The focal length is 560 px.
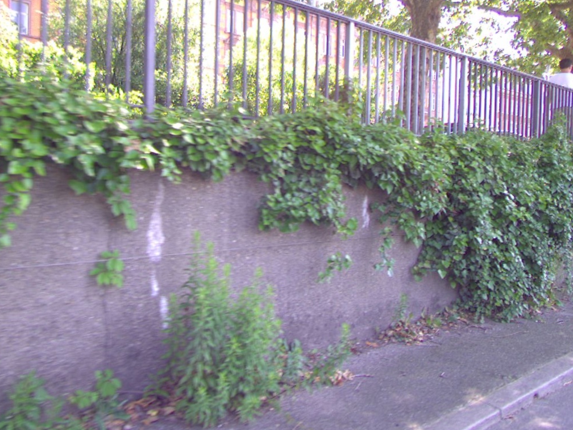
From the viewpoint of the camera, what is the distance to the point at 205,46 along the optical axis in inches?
143

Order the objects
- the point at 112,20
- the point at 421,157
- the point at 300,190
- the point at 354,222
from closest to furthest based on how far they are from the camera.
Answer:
the point at 112,20
the point at 300,190
the point at 354,222
the point at 421,157

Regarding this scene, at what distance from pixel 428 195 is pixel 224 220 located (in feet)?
7.52

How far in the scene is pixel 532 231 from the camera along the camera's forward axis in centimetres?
603

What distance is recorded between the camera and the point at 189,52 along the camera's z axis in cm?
355

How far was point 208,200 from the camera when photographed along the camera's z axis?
11.8ft

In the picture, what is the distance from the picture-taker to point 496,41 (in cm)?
2192

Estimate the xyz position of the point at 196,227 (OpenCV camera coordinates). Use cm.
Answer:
(-57, 8, 355)

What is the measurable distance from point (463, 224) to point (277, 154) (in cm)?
235

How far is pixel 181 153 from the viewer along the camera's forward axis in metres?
3.22

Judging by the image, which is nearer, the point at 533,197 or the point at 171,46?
the point at 171,46

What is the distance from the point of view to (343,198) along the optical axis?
4.47 meters

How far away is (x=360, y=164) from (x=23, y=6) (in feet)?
8.97

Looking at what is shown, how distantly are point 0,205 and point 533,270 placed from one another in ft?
18.0

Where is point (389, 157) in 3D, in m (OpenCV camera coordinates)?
(0.78, -0.43, 4.42)

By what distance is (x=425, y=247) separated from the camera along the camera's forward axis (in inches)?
215

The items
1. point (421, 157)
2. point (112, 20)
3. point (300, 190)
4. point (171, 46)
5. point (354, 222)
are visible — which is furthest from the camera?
point (421, 157)

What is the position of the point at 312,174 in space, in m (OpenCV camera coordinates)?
(0.18, -0.28, 4.08)

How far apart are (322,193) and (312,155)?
0.97 ft

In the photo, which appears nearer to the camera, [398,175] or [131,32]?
[131,32]

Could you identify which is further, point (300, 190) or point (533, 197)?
point (533, 197)

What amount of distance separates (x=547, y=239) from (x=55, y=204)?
5020mm

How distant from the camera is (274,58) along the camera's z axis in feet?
13.4
